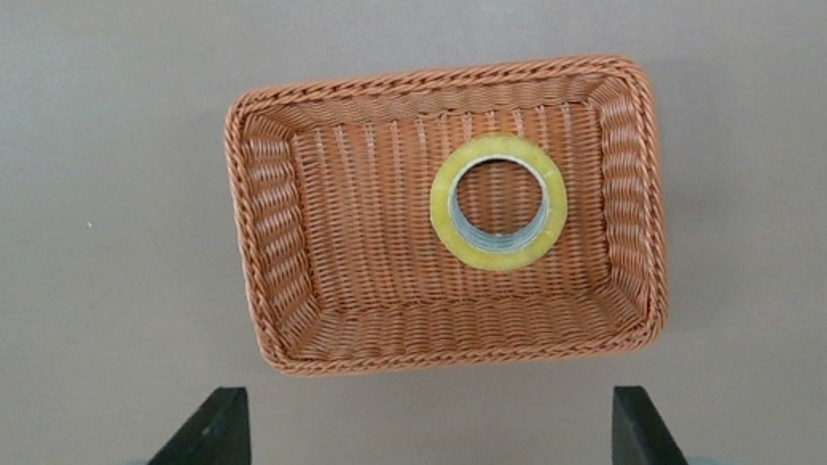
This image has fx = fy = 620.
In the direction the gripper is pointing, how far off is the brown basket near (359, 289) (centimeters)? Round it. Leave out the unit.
40
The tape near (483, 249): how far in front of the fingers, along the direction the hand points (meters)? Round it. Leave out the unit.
0.35
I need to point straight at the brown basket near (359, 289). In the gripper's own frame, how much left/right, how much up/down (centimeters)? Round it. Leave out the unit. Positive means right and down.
(-9, 8)
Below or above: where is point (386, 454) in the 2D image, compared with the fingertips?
below
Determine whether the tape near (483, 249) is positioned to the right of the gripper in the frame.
yes
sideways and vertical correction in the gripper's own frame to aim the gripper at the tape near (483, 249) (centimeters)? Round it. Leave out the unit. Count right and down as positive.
(2, 4)
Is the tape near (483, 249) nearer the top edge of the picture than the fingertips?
yes
